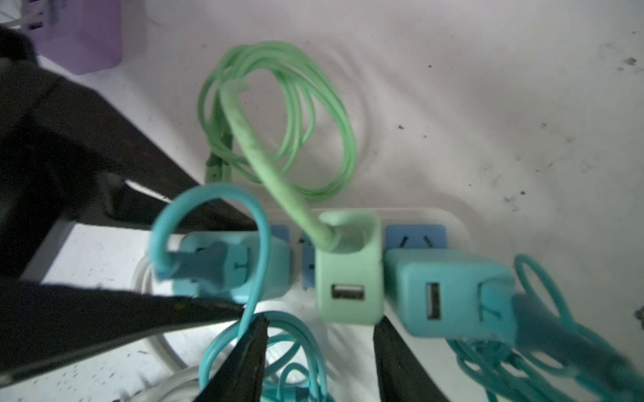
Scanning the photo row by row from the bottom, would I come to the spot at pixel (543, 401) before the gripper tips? yes
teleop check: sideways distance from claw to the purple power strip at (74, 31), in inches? left: 7.0 in
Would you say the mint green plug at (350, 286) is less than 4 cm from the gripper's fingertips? yes
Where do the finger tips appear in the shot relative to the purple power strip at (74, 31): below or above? below
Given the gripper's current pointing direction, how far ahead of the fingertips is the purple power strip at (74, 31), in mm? 130 mm
